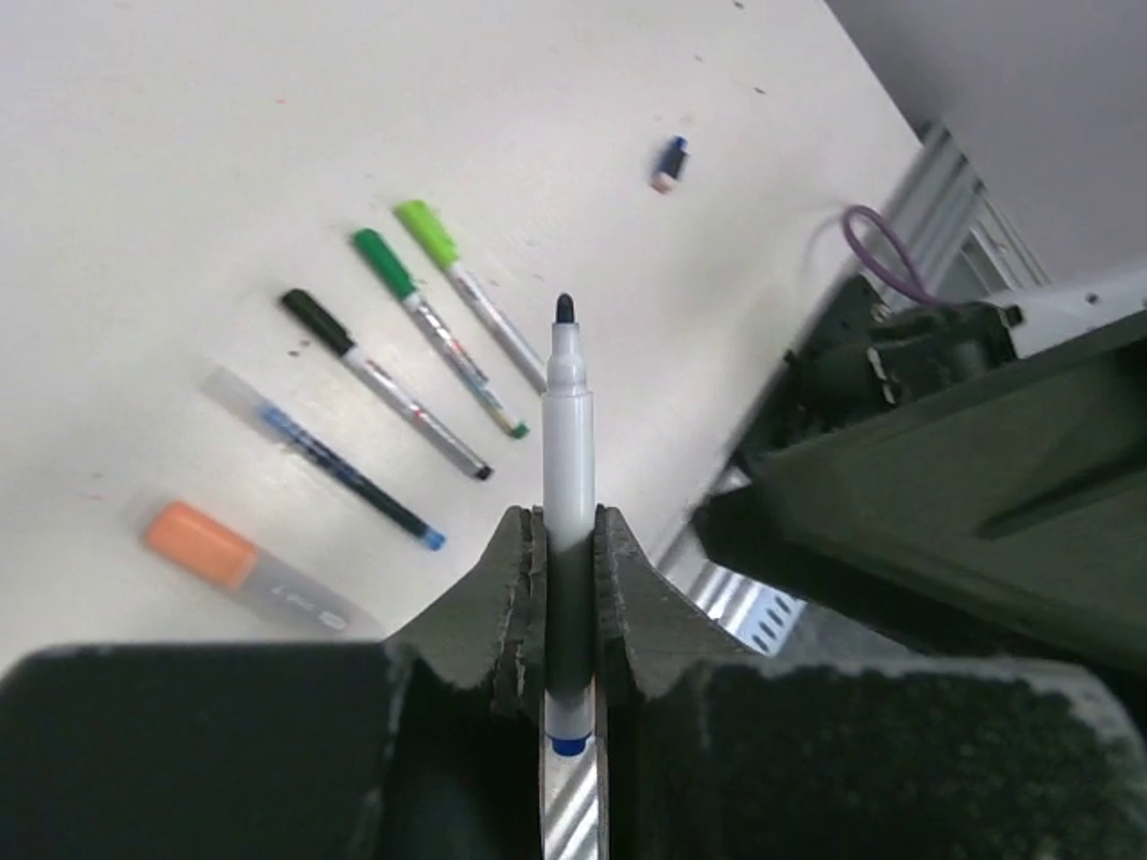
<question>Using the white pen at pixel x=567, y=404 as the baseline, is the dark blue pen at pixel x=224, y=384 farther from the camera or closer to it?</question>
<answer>farther</answer>
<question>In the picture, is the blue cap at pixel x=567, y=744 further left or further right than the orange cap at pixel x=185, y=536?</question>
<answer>right</answer>
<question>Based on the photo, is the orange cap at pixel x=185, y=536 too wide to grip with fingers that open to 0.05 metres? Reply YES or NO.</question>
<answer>NO</answer>
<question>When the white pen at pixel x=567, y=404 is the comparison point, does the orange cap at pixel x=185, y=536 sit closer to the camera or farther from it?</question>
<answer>farther</answer>
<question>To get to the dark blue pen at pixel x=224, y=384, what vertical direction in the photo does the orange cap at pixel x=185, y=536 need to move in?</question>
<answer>up</answer>
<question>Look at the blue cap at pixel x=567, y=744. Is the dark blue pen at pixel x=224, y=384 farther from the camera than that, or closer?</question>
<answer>farther</answer>
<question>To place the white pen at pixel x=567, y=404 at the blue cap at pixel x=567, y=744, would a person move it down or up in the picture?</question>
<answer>down</answer>
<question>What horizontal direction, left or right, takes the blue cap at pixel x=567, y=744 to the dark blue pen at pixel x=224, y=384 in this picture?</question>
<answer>left</answer>
